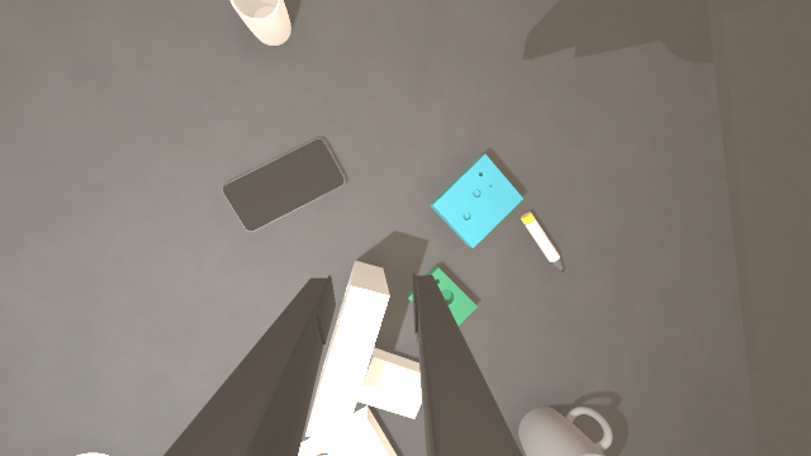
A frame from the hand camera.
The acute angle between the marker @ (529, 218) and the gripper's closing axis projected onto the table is 54 deg.
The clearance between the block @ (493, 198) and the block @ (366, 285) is 10.6 cm.
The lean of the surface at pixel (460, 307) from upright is 90 deg.
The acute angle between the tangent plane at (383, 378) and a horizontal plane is 0 deg.
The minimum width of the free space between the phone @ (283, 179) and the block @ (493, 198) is 11.5 cm.
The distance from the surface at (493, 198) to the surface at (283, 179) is 27.1 cm.
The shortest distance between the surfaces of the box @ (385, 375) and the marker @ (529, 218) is 23.2 cm.
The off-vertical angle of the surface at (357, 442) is 90 deg.
